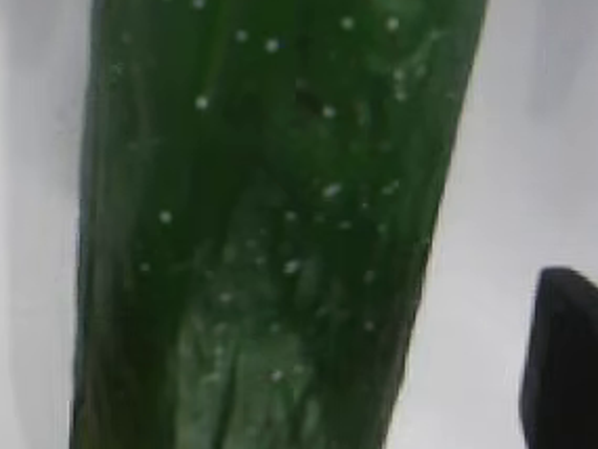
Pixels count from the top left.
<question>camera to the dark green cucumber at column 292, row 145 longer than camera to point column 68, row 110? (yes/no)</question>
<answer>No</answer>
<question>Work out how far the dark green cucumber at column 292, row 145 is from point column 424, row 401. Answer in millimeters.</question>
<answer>~70mm</answer>
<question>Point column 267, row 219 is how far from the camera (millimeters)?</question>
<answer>~105mm</answer>
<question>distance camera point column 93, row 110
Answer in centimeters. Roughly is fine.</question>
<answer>~11cm</answer>
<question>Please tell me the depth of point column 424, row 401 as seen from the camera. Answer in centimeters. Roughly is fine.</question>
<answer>~16cm</answer>
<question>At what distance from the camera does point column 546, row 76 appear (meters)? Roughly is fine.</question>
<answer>~0.14m</answer>
